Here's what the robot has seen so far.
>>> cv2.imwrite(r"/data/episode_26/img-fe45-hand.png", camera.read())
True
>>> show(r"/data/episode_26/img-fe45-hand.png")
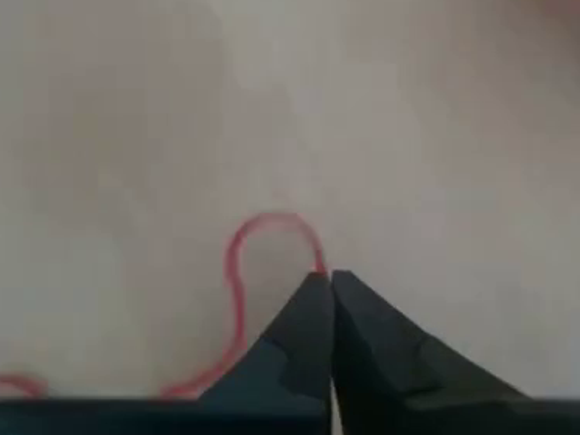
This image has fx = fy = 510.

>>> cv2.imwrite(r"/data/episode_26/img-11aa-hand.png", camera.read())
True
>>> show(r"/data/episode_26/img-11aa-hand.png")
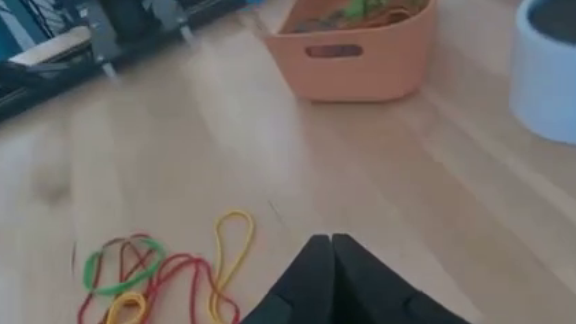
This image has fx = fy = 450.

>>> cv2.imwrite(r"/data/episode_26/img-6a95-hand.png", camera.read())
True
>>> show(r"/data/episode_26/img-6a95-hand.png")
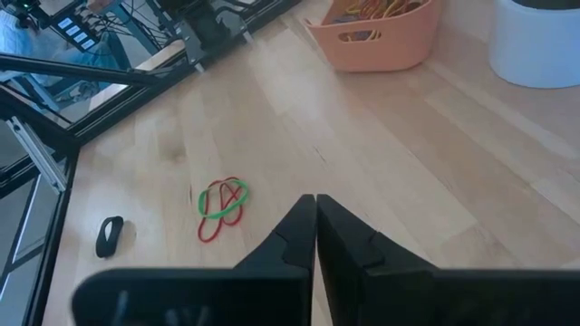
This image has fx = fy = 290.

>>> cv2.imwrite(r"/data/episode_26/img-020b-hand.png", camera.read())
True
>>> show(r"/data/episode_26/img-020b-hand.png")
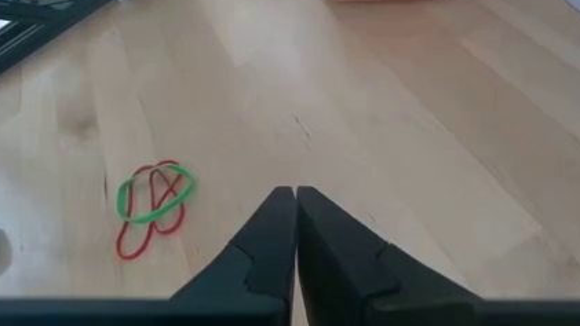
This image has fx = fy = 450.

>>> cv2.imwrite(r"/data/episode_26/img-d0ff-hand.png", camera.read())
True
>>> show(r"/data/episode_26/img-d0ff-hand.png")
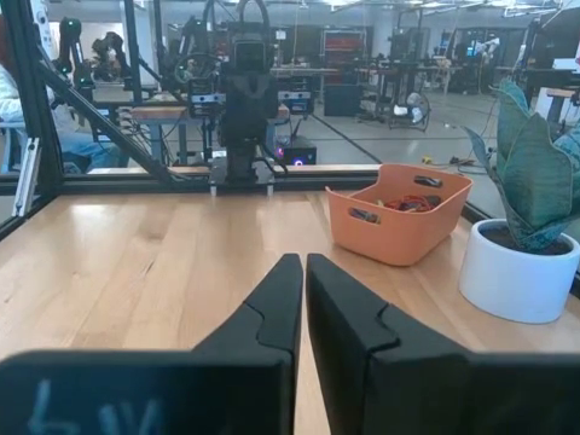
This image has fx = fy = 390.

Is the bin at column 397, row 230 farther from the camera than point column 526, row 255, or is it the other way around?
That would be the bin at column 397, row 230.
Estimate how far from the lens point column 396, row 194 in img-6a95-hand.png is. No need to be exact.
Roughly 10 inches.
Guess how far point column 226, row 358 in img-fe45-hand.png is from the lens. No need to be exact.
It's roughly 5 inches from the lens.
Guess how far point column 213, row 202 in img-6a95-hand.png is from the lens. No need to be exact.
Estimated at 14 inches.
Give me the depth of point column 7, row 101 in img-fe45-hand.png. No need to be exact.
It's roughly 5 inches from the lens.
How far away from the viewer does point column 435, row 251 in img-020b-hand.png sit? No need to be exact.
Looks like 10 inches.
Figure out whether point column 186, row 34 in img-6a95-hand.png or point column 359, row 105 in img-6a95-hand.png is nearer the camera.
Closer: point column 359, row 105 in img-6a95-hand.png
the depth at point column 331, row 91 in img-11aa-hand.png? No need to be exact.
Somewhere near 15 inches.
